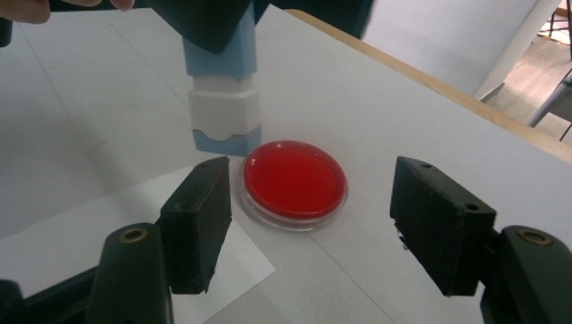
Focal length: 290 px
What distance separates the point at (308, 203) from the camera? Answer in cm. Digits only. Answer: 19.7
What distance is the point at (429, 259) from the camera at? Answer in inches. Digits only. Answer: 3.0
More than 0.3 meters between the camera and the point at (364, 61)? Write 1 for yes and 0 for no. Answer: 1
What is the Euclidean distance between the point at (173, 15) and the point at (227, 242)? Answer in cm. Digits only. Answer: 13.4
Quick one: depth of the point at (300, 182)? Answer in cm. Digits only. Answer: 21.1
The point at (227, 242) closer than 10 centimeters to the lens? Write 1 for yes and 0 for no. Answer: 0
